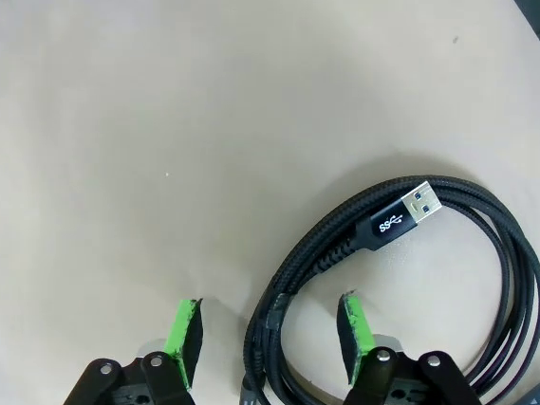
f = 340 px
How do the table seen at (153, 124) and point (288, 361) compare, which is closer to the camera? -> It's the table seen at (153, 124).
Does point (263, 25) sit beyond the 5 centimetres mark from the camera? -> Yes
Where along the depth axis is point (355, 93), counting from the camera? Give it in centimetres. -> It's 13.2 centimetres away.
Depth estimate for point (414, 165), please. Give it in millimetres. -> I'd say 139 millimetres.
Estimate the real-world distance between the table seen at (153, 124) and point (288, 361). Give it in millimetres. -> The distance is about 137 millimetres.
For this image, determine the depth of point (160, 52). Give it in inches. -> That's 5.1 inches.
